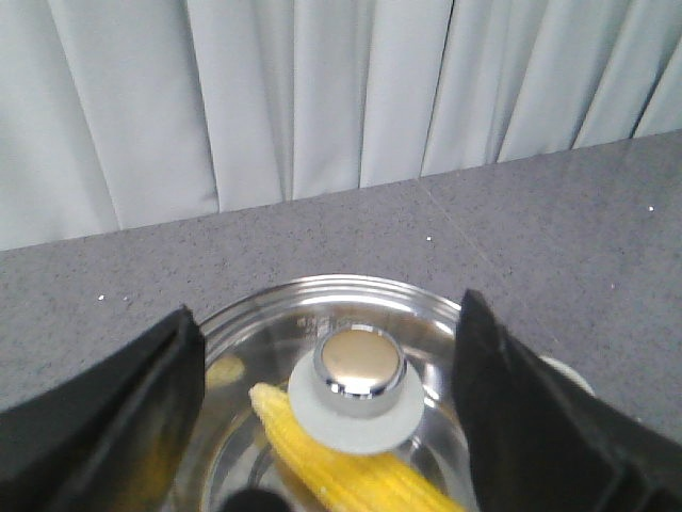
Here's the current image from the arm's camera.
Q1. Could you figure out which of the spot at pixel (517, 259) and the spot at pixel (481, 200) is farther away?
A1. The spot at pixel (481, 200).

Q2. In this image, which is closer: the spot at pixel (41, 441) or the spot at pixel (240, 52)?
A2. The spot at pixel (41, 441).

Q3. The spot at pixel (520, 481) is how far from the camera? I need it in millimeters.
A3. 85 millimeters.

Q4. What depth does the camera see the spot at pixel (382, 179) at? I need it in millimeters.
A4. 721 millimeters.

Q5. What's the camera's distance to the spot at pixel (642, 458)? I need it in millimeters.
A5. 66 millimeters.

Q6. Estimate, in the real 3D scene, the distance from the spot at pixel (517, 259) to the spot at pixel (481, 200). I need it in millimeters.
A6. 120 millimeters.

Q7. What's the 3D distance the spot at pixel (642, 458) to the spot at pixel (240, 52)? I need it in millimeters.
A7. 525 millimeters.

